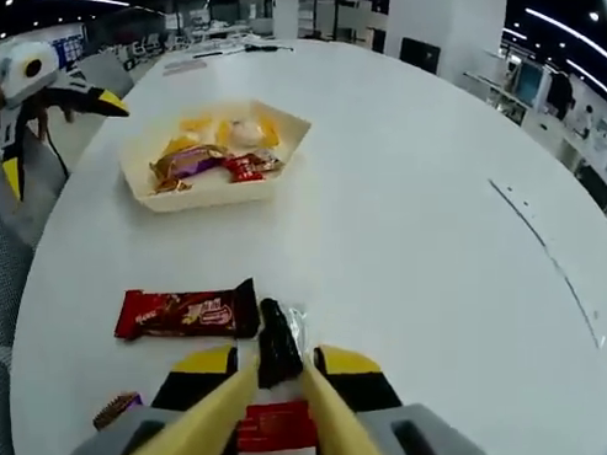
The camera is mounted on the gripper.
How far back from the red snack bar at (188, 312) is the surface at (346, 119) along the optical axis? 9 in
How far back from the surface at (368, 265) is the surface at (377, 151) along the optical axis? 5 in
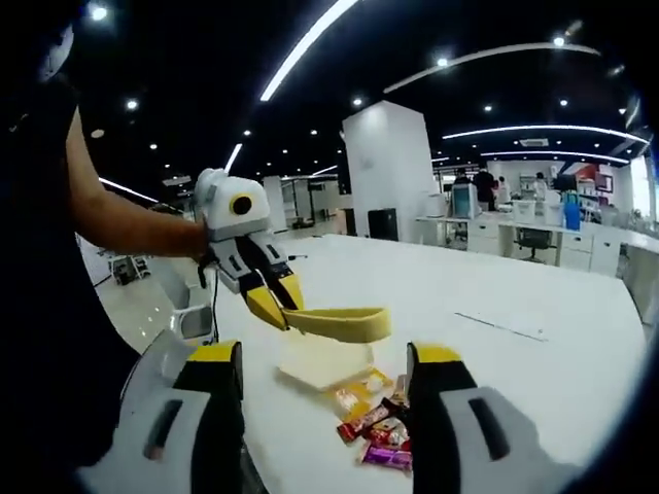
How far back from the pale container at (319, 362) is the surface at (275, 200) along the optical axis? 216 in
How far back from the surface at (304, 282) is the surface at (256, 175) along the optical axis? 191 in
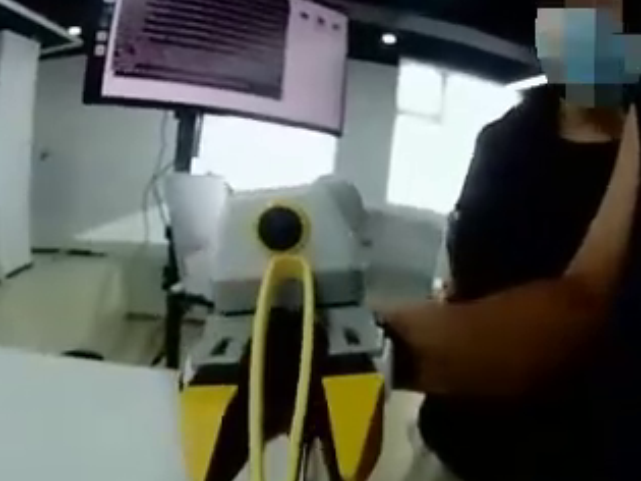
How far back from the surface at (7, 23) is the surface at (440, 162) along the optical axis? 65 in
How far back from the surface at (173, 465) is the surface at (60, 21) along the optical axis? 110 in
